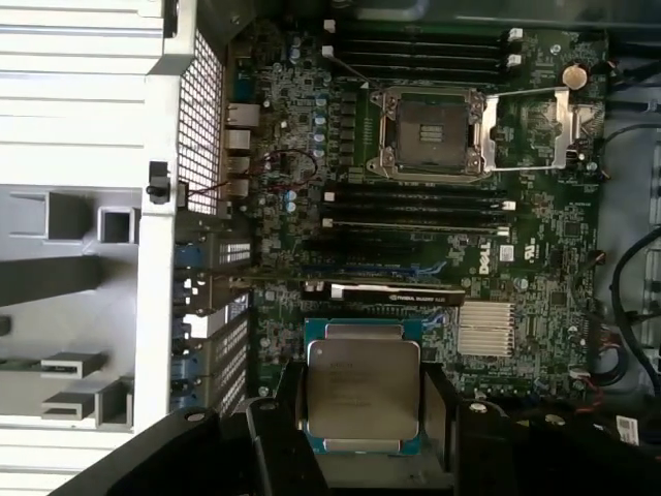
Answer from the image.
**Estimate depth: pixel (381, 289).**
approximately 10.6in

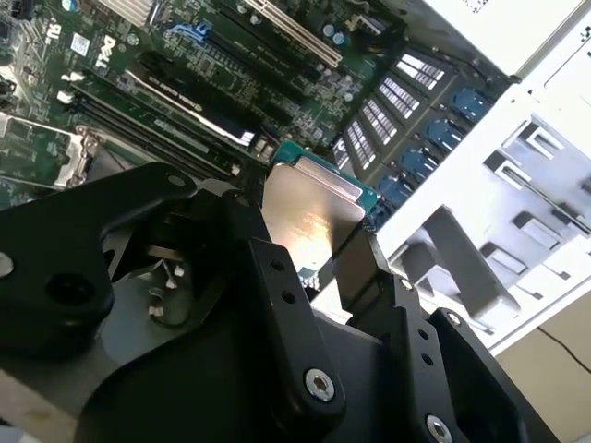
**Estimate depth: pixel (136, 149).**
approximately 12.8in

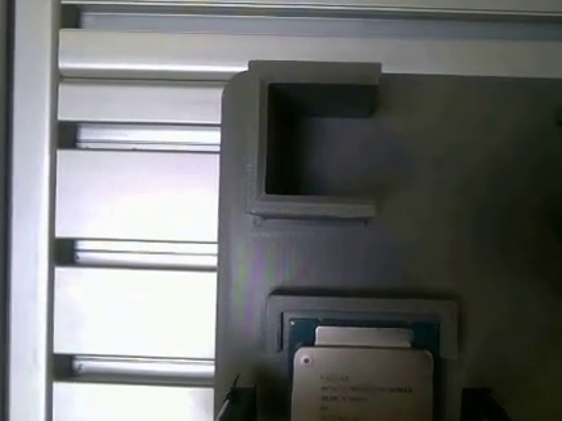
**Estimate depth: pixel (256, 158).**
approximately 5.2in

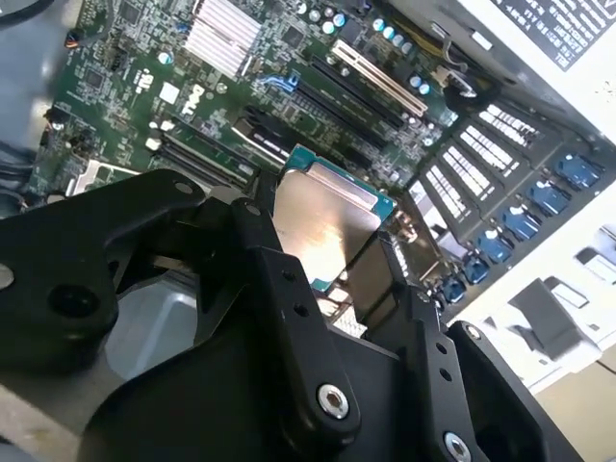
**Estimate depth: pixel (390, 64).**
approximately 11.4in

